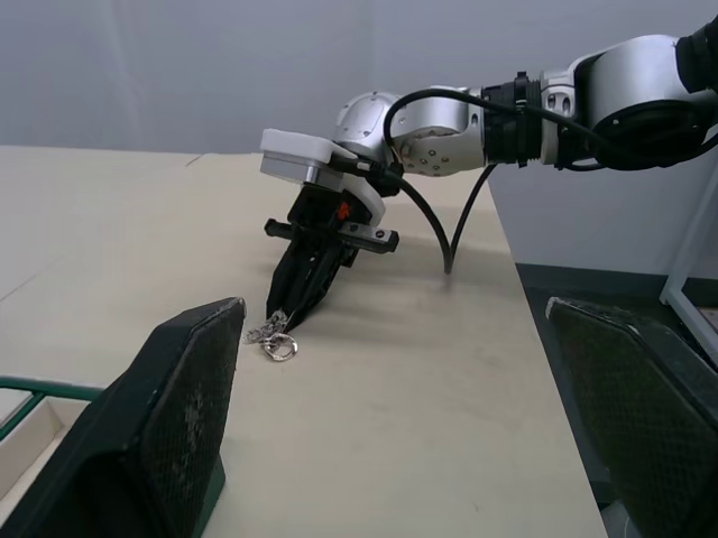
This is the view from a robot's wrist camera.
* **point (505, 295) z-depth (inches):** 13
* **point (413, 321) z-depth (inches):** 12
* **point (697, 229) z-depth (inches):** 49
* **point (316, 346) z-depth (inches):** 11
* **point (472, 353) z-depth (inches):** 11
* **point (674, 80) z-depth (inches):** 10
